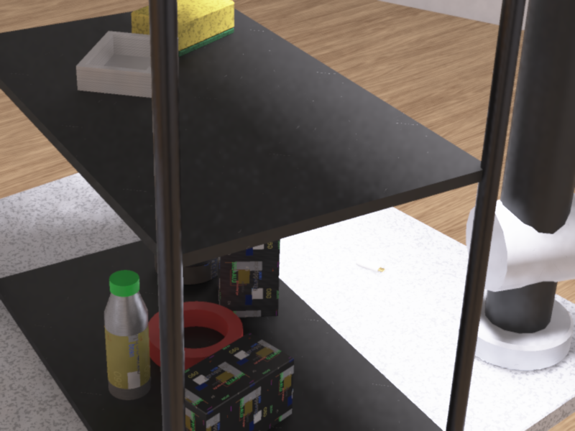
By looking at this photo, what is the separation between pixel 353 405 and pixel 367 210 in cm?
33.0

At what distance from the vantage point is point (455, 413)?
3.638 ft

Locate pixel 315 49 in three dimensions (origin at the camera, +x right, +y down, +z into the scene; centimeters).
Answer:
(9.9, -59.0, 393.1)

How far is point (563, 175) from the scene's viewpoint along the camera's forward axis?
1.166 metres

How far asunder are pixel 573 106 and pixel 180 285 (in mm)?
498

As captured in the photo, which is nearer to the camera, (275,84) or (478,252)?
(478,252)

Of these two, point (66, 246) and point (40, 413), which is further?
point (66, 246)

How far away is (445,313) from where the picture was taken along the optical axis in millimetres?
1356

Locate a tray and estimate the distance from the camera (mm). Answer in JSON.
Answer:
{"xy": [117, 56], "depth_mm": 1172}

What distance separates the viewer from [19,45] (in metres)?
1.198

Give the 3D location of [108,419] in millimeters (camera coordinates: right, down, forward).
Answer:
(-186, 213, 1148)

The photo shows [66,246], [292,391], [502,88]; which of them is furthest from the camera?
[66,246]

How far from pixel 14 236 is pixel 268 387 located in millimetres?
528

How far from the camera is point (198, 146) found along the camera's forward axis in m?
0.999

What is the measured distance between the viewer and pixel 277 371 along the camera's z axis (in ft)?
3.657

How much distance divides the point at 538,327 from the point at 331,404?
0.266 m

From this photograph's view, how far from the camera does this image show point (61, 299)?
4.380 ft

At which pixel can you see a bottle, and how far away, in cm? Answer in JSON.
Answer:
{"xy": [127, 337], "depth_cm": 113.6}

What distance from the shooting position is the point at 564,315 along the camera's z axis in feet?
4.260
